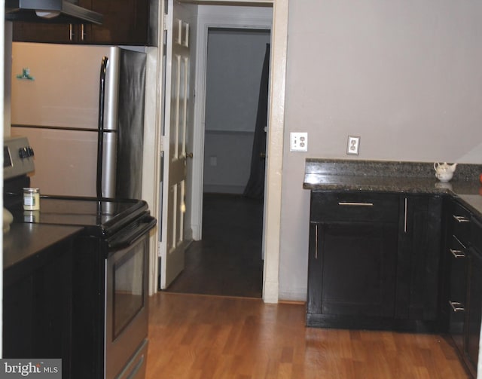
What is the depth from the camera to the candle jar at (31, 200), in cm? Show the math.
Edge pixels: (31, 187), (31, 211)
Real span parallel to the image plane: about 8.8 cm
Apparent span = 211 - 187 = 24 px
Focal length: about 670 px
Distance = focal length * real span / apparent span = 670 * 8.8 / 24 = 245.7 cm
